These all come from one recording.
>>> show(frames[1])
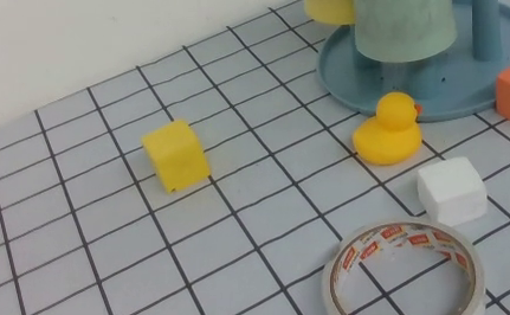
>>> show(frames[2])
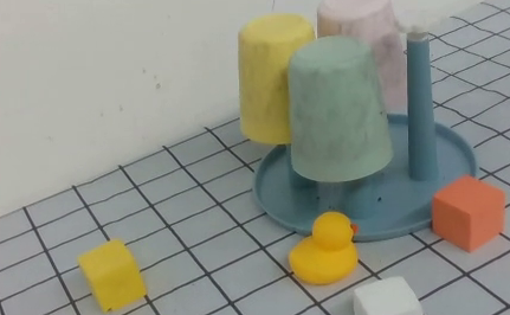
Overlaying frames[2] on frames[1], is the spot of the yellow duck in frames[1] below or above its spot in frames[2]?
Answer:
above
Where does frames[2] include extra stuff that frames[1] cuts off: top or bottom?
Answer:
top
